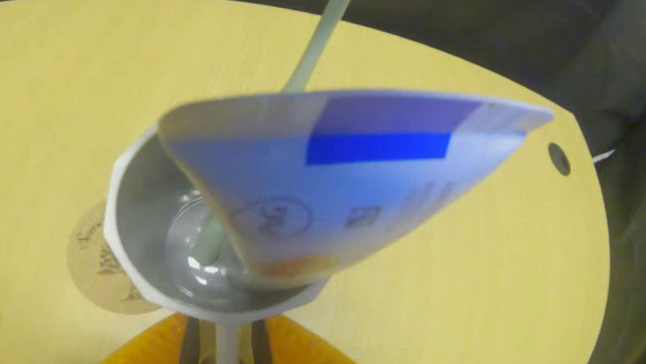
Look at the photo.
From the camera, how far is the spot at column 102, row 119 in centimetres? Answer in JSON.
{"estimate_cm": 21.1}
How far into the scene is the spot at column 84, row 167, counting from the camera in centimetres? Answer in JSON.
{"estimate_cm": 18.8}
What's the range from the camera to the spot at column 138, row 15 in centimetres? Answer in JSON.
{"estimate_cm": 28.5}
Given 110 cm, is the spot at column 295, row 9 nearer the camera than that? Answer in JSON.
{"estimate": true}
What is the distance between the camera and the spot at column 362, row 362 in centimetres? Answer in JSON.
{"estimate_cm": 18.6}
Measured from the camera, is the spot at column 438, row 313 farther than the spot at column 215, row 84? Answer in JSON.
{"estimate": false}
Estimate the true distance between the spot at column 84, row 167 and the spot at column 102, row 119. In centimetres, please. Answer in JSON.
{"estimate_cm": 5.3}
